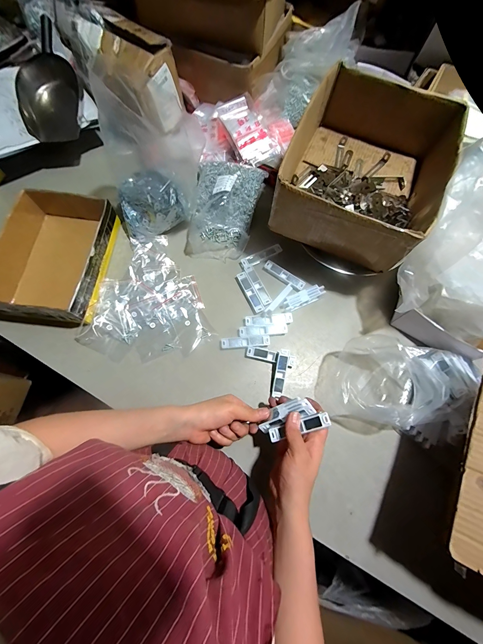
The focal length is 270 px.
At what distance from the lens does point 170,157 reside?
2.155 feet

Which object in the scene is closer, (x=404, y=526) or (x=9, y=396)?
(x=404, y=526)

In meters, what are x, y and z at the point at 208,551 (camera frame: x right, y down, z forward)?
(-0.030, 0.212, 0.248)

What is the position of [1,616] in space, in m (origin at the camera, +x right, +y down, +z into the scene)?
(-0.128, 0.157, 0.143)

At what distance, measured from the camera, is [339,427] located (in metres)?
0.49

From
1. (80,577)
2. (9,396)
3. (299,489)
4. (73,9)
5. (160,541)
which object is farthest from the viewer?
(9,396)

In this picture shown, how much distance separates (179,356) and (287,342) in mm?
216

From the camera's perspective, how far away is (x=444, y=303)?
0.47 meters

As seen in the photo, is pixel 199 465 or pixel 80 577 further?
pixel 199 465

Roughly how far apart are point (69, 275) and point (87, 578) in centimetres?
65.1

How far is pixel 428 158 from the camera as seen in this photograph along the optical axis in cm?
54.3

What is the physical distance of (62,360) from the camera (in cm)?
51.4

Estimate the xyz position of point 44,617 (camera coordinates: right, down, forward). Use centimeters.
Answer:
(-11.0, 16.6, 15.0)

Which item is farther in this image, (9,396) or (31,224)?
(9,396)

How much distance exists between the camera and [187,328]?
1.772 feet

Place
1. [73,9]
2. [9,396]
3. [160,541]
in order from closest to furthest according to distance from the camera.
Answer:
[160,541], [73,9], [9,396]

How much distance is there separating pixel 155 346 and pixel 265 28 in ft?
2.35

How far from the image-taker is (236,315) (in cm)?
55.0

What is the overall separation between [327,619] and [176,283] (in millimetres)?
872

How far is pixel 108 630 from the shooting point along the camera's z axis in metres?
0.16

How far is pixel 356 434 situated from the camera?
49.2cm

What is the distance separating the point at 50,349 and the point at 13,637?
1.527 ft

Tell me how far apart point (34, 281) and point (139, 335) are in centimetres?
32.0
